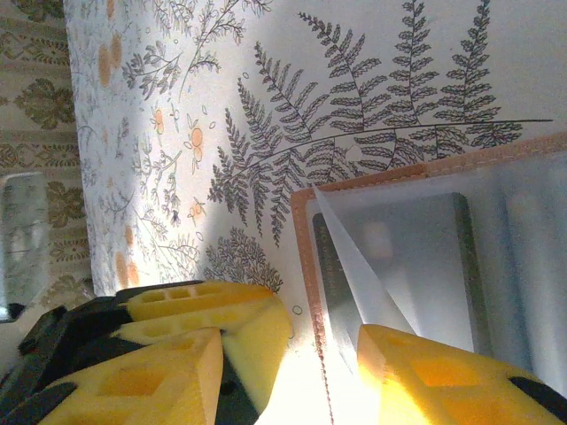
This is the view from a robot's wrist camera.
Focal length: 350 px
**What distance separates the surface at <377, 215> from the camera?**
Roughly 11.6 centimetres.

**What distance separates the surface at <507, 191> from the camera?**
Roughly 8.7 centimetres.

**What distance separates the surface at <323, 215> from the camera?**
Roughly 13.5 centimetres.

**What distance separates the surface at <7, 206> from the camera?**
Roughly 10.6 centimetres.

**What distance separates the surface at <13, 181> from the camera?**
Roughly 11.0 centimetres.

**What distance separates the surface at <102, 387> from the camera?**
Roughly 6.3 centimetres.

